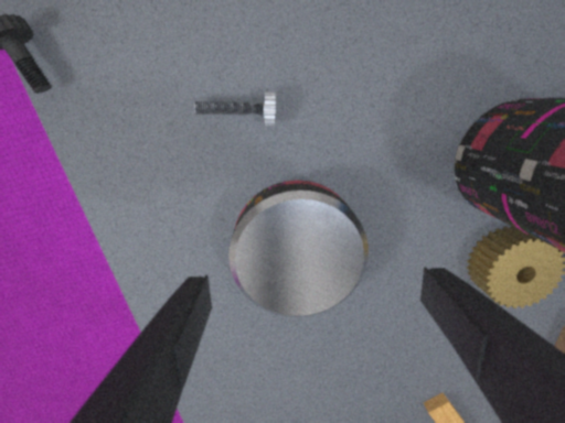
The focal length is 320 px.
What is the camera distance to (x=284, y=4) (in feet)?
0.58

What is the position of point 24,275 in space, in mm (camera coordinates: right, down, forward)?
(-971, 243, 1198)

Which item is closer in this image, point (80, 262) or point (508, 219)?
point (508, 219)

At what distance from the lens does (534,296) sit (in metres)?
0.22

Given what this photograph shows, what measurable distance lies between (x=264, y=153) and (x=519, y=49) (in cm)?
16.4

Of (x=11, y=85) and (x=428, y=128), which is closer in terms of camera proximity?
(x=428, y=128)

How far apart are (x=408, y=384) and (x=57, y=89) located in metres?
0.33

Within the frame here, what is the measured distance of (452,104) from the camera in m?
0.20

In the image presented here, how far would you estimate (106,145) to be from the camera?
0.650 feet

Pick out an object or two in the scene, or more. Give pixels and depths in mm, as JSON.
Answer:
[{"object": "can", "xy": [298, 249], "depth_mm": 187}, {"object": "block", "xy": [443, 410], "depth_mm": 266}, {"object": "bolt", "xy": [240, 108], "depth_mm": 182}, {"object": "gear", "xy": [504, 262], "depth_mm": 208}]

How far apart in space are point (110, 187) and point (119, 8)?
0.341ft

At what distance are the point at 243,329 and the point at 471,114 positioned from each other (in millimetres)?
218

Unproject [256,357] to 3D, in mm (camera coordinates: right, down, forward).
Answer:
(-21, 117, 254)

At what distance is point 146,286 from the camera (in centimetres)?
23.1

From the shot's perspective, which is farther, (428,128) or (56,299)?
(56,299)

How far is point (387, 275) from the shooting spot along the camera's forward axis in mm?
235

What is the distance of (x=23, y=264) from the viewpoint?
1184 millimetres

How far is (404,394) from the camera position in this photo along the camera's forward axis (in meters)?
0.27
